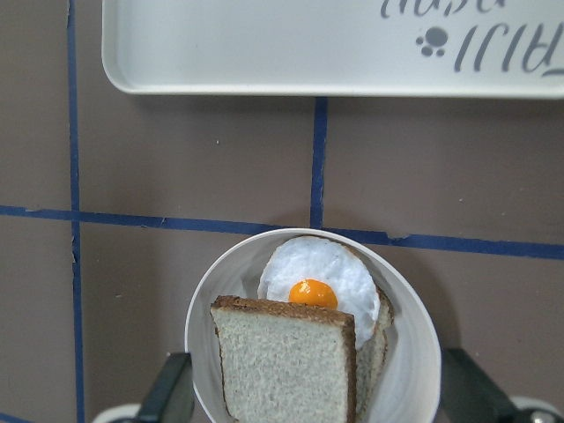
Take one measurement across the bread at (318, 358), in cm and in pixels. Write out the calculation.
Real size: about 12.5 cm
Edges: (220, 360), (383, 357)
Size in pixels = sqrt((383 - 220)^2 + (360 - 357)^2) = 163 px
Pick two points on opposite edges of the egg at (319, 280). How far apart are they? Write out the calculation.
Real size: about 8.6 cm
Edges: (272, 256), (377, 311)
Size in pixels = sqrt((377 - 272)^2 + (311 - 256)^2) = 119 px
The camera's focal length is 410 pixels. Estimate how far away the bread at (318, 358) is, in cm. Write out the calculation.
Distance = focal length * real size / size in pixels = 410 * 12.5 / 163 = 31.4 cm
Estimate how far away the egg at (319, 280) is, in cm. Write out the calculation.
Distance = focal length * real size / size in pixels = 410 * 8.6 / 119 = 29.6 cm
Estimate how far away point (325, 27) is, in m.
0.303
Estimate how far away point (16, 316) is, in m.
0.437
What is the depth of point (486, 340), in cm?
29.1
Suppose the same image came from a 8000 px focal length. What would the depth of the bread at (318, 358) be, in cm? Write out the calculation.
Distance = focal length * real size / size in pixels = 8000 * 12.5 / 163 = 613.5 cm
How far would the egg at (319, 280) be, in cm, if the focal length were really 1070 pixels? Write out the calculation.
Distance = focal length * real size / size in pixels = 1070 * 8.6 / 119 = 77.3 cm
